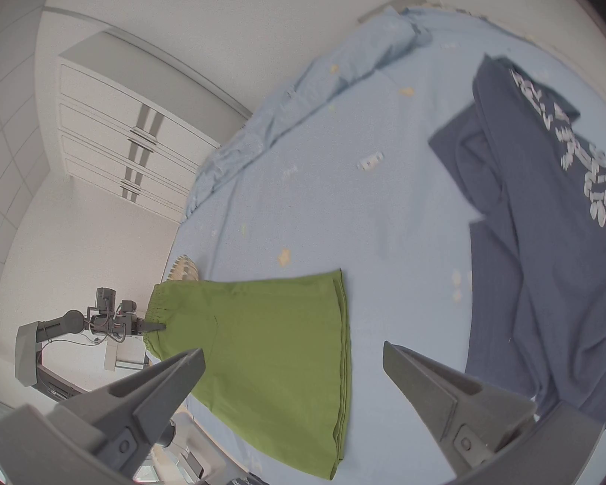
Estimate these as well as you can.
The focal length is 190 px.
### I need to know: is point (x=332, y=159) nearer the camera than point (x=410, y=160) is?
no

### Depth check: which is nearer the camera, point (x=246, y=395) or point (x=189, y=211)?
point (x=246, y=395)

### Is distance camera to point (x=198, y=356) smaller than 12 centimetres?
yes

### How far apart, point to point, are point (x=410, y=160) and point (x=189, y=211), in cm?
roughly 127.7 centimetres

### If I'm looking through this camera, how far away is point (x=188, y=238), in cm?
roughly 97.6 centimetres

